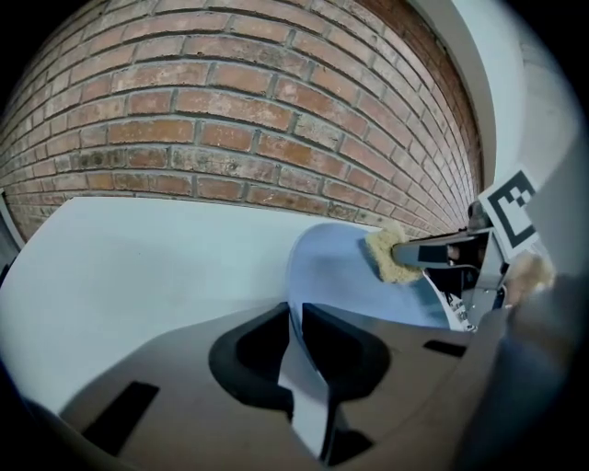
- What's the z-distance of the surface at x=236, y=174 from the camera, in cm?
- roughly 28.6 centimetres
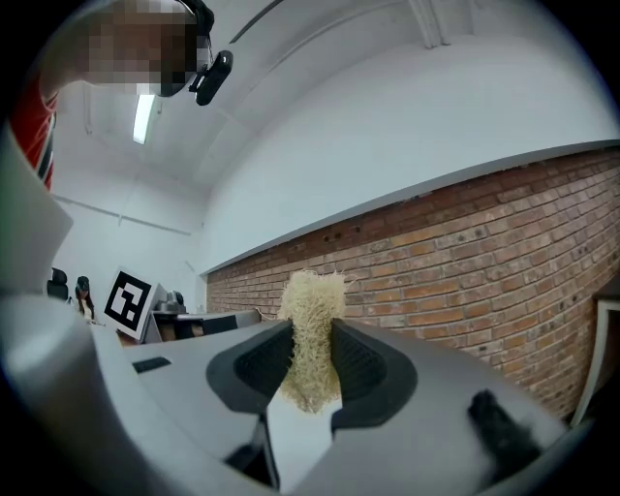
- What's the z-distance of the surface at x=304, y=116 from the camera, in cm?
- roughly 109.1 centimetres
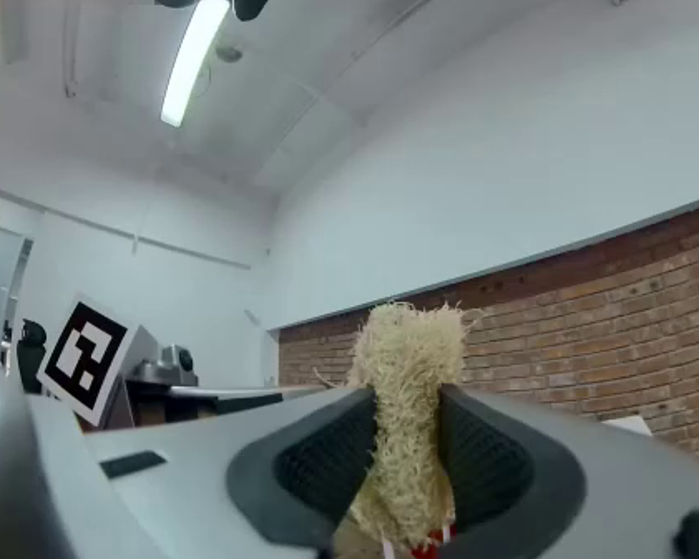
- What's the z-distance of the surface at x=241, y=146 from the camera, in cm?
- roughly 255.0 centimetres
